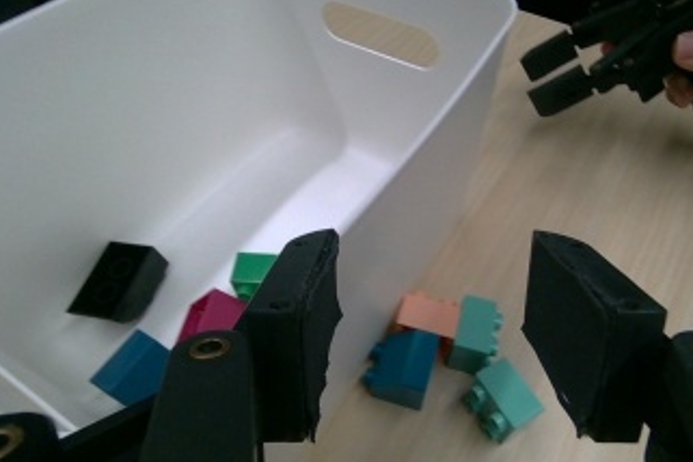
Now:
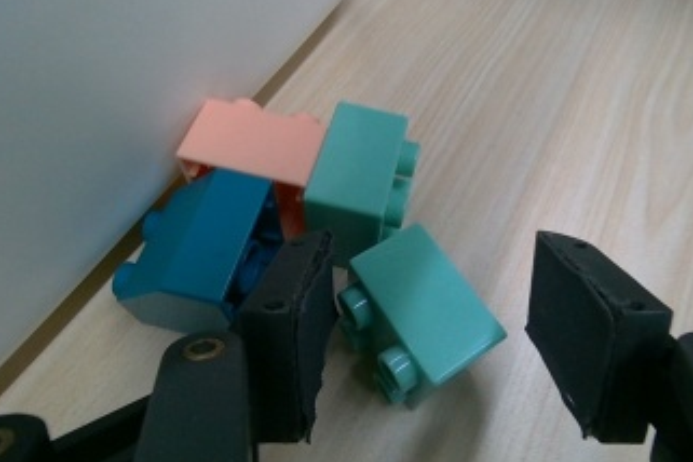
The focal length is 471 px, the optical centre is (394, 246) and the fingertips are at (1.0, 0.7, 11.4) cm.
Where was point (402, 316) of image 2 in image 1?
[499, 398]
